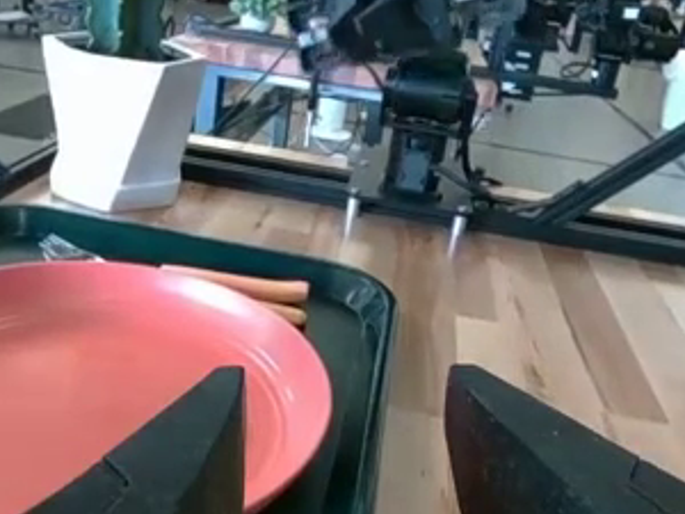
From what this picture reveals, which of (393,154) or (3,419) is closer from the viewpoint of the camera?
(3,419)

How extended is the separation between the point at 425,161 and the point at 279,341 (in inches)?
14.28

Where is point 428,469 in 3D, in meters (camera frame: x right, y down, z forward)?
(0.045, 0.113, 0.396)

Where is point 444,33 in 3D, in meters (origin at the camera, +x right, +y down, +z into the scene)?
(0.071, -0.158, 0.532)

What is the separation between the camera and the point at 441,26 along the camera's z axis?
0.529 meters

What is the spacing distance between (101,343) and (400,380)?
0.189 m

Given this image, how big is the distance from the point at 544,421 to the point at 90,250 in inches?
21.46

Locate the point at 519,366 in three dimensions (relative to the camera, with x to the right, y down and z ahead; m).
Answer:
(0.120, 0.075, 0.514)

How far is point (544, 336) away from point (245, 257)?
0.235 metres

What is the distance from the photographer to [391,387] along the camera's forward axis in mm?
467

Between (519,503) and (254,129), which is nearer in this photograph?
(519,503)

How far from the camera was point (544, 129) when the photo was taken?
13.139 ft

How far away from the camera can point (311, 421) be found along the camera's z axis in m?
0.368

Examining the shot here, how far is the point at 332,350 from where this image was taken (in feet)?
1.634

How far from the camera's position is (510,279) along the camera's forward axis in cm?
65.4

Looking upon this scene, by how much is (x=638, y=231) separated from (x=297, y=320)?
42.5 centimetres

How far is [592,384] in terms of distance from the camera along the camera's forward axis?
20.03 inches

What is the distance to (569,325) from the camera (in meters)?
0.587

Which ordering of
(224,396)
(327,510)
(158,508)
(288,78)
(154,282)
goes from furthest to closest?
(288,78) > (154,282) > (327,510) > (224,396) > (158,508)

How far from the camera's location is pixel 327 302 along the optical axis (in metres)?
0.563

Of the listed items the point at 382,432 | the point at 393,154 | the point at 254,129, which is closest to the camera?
the point at 382,432

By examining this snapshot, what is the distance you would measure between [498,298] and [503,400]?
1.742ft
